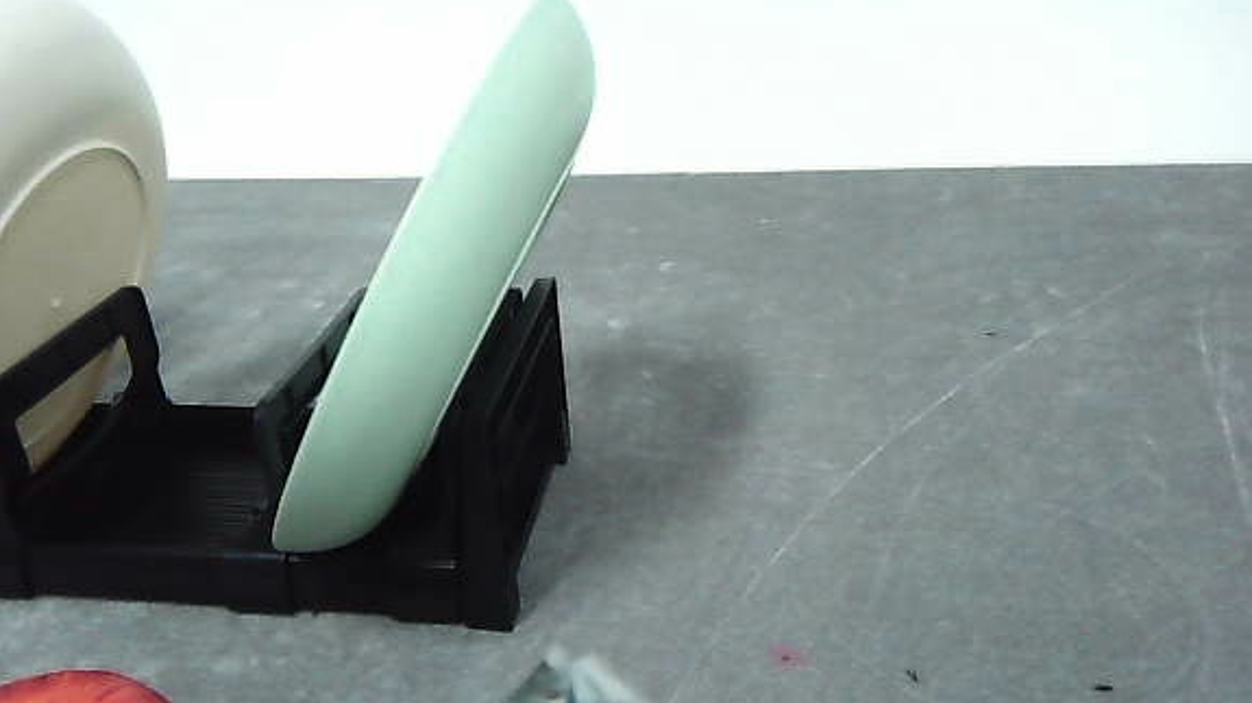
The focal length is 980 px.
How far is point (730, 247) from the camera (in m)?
0.606
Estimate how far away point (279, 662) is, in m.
0.321
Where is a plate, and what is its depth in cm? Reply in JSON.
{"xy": [475, 214], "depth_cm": 23.9}
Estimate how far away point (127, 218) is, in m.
0.377
